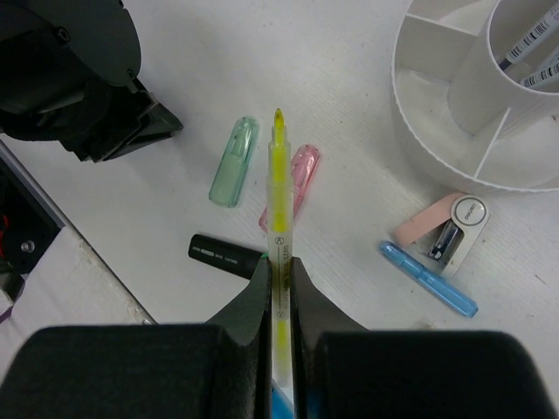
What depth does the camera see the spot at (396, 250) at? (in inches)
Roughly 10.7 in from the viewpoint.
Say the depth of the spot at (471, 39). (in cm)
I'd estimate 18.8 cm.
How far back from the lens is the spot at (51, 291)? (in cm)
Maybe 37.8 cm.
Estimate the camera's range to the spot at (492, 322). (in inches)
Maybe 10.5 in.
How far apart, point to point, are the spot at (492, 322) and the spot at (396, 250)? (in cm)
roughly 9.4 cm
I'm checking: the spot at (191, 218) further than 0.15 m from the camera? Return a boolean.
true
